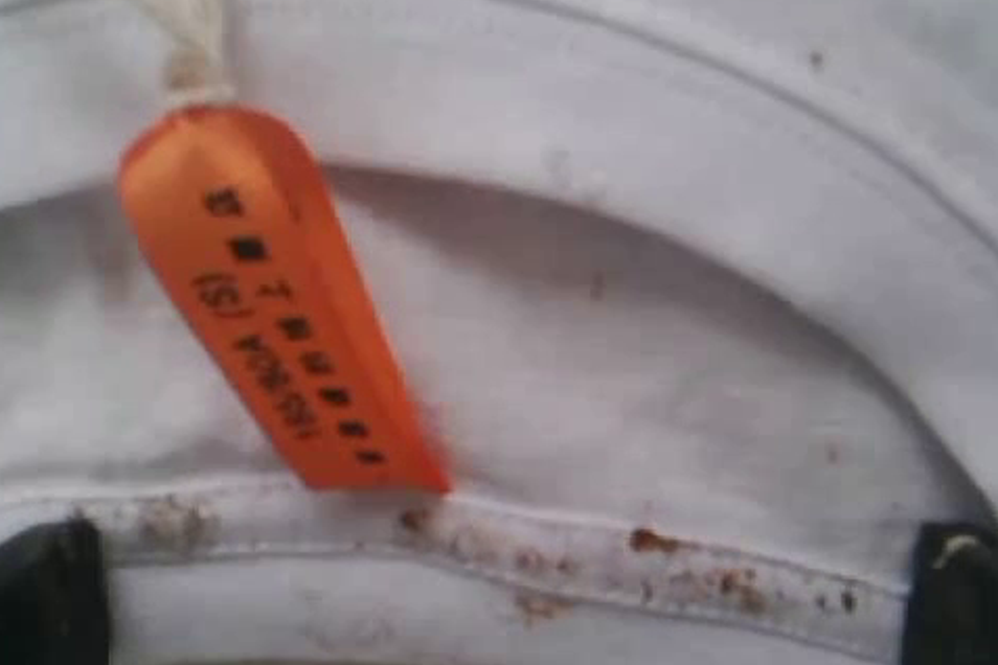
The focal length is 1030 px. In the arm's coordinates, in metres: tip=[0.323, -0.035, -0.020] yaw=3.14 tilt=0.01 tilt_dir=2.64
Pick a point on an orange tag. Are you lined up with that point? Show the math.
Orange tag: pixel (229, 210)
Where the gripper would land: (516, 596)
Error right in the picture ~ -0.025 m
Error up in the picture ~ 0.051 m
Picture right, in the arm's axes = (cos(yaw), sin(yaw)) = (cos(3.14), sin(3.14)) = (-1.000, 0.002)
Picture up, in the arm's axes = (-sin(yaw), cos(yaw)) = (-0.002, -1.000)
Move = error right * picture right + error up * picture up = -0.025 * (-1.000, 0.002) + 0.051 * (-0.002, -1.000) = (0.025, -0.051) m
New position = tip + move = (0.323, -0.035) + (0.025, -0.051) = (0.348, -0.086) m
Distance to move = sqrt(0.025**2 + (-0.051)**2) = 0.057 m
Lined up (within 0.02 m)? 0.057 >= 0.02, so no
